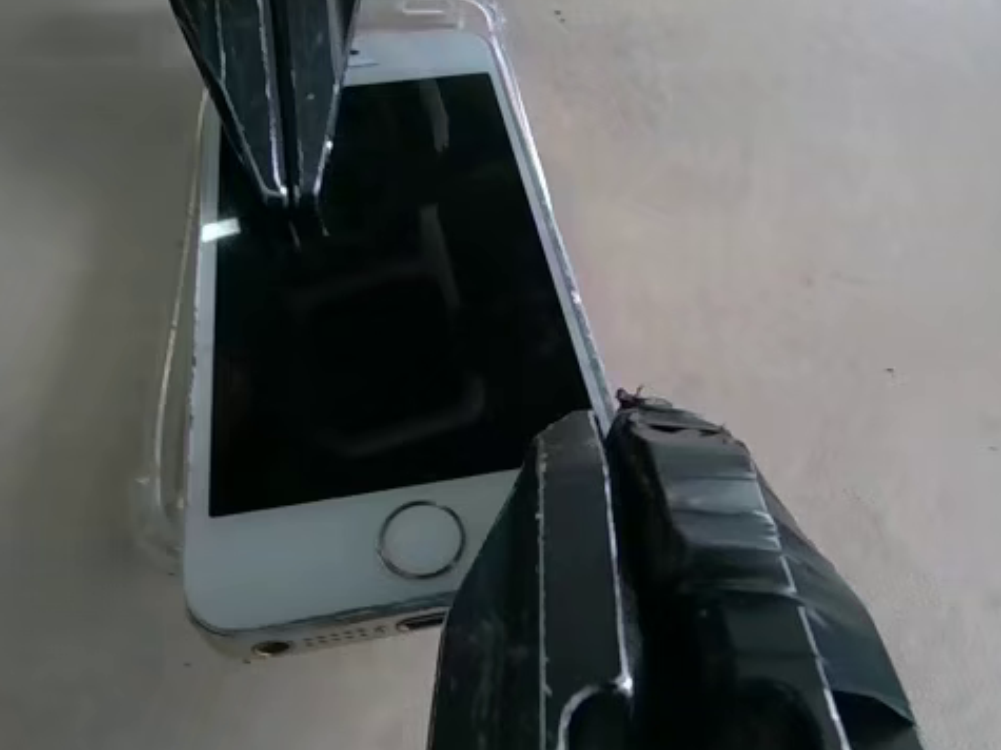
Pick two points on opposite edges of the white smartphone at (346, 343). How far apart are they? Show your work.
True size ≈ 5.8 cm
Edges: (194, 343), (591, 343)
Size in the image = 591 − 194 = 397 px
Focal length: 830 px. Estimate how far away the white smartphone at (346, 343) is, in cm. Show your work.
Distance from the camera = focal length × true size ÷ size in the image = 830 × 5.8 ÷ 397 = 12.1 cm
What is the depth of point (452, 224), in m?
0.135
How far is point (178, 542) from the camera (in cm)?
11.5
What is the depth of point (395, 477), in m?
0.108
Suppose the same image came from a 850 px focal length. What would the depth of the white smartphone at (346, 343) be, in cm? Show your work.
Distance from the camera = focal length × true size ÷ size in the image = 850 × 5.8 ÷ 397 = 12.4 cm
